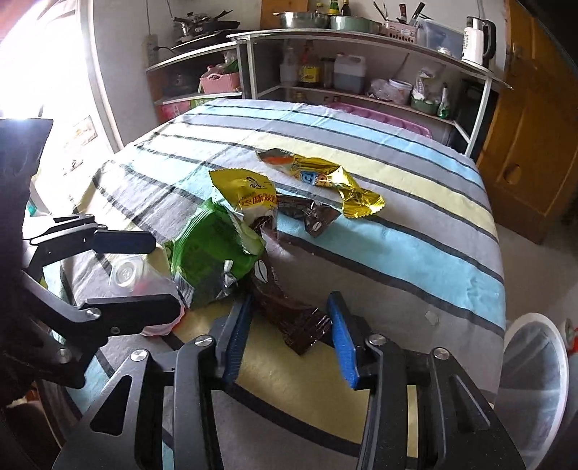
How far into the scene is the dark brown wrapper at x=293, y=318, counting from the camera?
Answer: about 0.112 metres
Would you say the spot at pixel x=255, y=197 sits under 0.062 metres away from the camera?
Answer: no
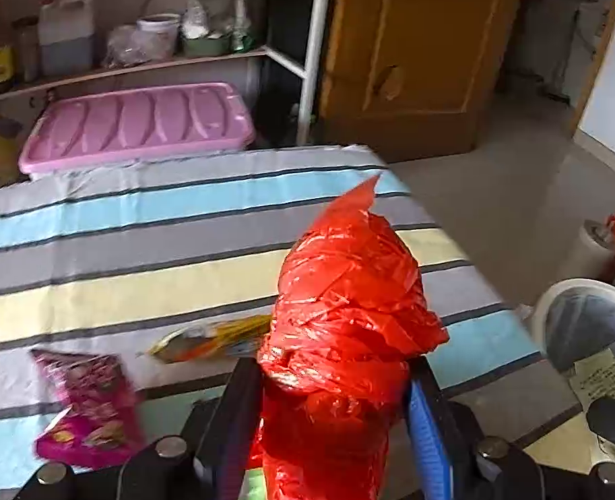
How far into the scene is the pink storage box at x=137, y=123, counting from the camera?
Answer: about 0.875 metres
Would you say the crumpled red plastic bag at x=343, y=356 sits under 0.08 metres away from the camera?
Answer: no
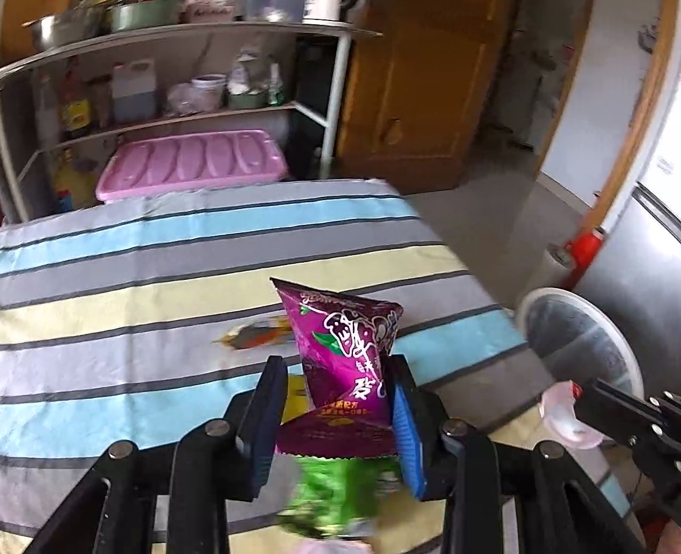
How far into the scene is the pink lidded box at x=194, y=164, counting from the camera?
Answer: about 0.824 metres
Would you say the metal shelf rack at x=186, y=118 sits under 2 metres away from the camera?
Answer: yes
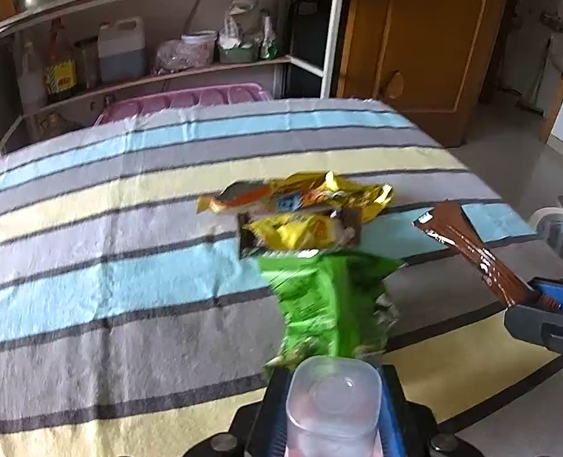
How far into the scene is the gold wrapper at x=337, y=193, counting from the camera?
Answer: about 0.237 metres
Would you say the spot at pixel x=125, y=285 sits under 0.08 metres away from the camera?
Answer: no
